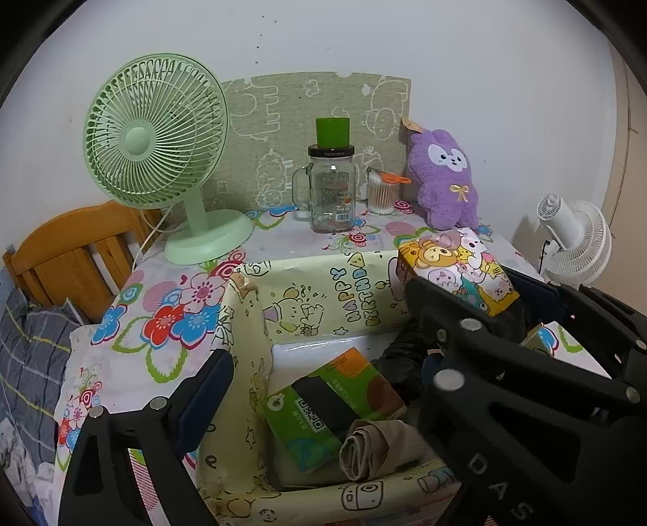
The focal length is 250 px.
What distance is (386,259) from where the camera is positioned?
18.2cm

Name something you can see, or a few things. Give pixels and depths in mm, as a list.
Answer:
- white plastic-wrapped pack (319, 350): 219 mm
- beige roll (377, 442): 98 mm
- box (324, 299): 193 mm
- green tissue pack (336, 409): 130 mm

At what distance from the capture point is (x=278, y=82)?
13.76 inches

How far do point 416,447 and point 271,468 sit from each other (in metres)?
0.088

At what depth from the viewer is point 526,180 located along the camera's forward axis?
51.7 cm

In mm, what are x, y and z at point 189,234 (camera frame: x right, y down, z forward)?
(-245, -87, 391)

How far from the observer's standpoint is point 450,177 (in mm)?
387

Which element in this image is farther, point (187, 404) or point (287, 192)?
point (287, 192)

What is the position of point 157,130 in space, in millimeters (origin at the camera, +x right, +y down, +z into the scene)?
(-191, -172, 193)

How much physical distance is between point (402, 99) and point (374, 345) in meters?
0.478

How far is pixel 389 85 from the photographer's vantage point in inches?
14.57

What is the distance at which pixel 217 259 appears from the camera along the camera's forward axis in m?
0.363

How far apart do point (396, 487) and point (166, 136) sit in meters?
0.349

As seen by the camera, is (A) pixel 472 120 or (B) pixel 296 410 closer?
(B) pixel 296 410

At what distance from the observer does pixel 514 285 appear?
10.3 centimetres

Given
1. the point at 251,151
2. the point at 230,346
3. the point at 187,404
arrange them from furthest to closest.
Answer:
the point at 251,151, the point at 230,346, the point at 187,404

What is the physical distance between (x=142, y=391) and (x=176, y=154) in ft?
0.870

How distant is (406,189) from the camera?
0.483 metres
